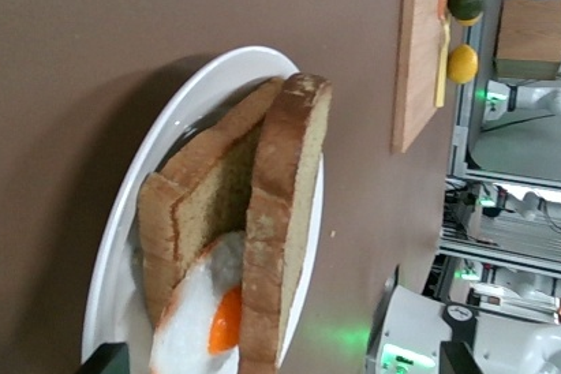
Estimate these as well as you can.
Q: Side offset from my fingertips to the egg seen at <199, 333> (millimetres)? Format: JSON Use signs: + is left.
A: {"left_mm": 45}
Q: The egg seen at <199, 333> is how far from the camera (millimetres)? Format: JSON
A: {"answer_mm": 243}
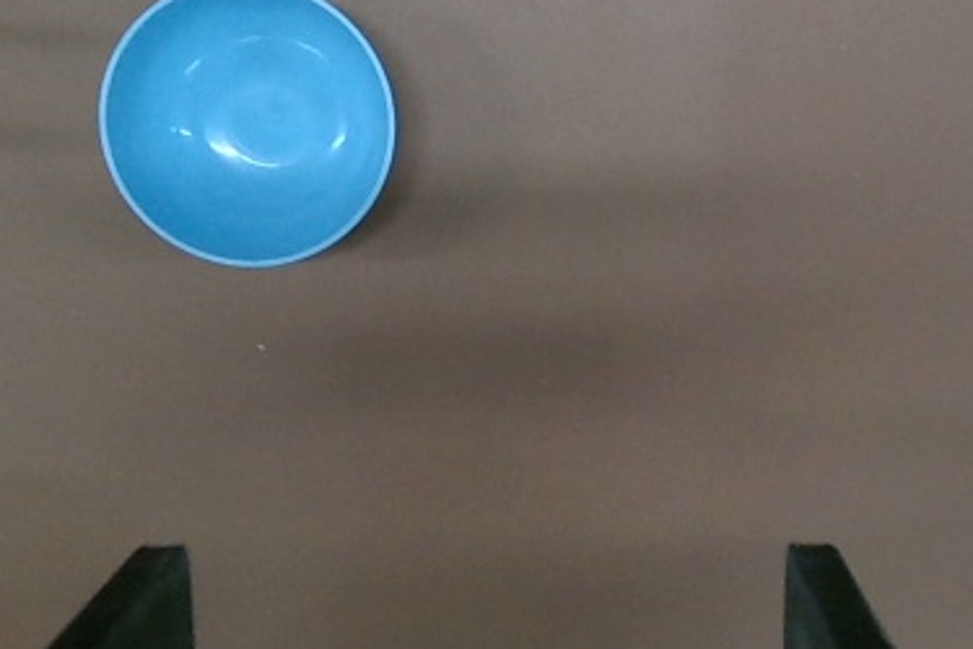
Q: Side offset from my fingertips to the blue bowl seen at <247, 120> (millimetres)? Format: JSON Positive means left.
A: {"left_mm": 145}
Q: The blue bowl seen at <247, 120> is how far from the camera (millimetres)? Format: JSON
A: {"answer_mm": 503}
